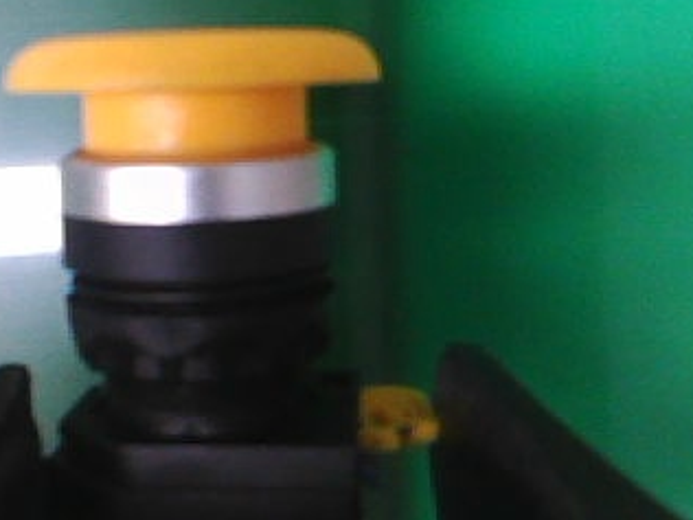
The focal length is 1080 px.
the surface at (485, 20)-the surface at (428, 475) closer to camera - The surface at (428, 475)
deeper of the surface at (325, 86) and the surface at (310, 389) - The surface at (325, 86)
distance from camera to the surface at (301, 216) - 103 millimetres
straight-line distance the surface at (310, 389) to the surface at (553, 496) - 26 millimetres
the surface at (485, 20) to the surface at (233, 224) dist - 163 millimetres
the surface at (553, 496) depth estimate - 92 millimetres
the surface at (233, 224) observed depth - 99 millimetres
